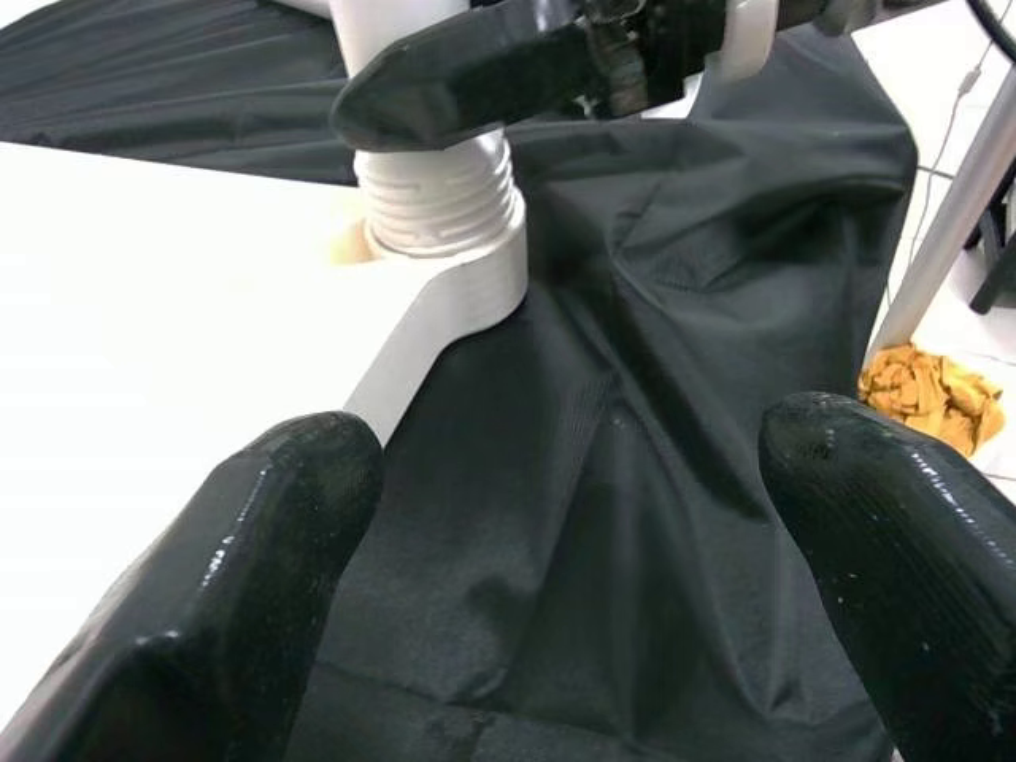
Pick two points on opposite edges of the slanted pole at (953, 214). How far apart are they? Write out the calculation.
Actual size ≈ 4.4 cm
Opposite edges: (941, 208), (976, 226)
Size in the image = √((976 - 941)² + (226 - 208)²) = 39 px
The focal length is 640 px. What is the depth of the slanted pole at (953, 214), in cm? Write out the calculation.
Depth = focal length × actual size / size in the image = 640 × 4.4 / 39 = 72.2 cm
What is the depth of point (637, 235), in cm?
23.3
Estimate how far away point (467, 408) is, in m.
0.19
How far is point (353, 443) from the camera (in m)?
0.09
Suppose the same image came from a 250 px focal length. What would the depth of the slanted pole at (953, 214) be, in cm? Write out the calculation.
Depth = focal length × actual size / size in the image = 250 × 4.4 / 39 = 28.2 cm
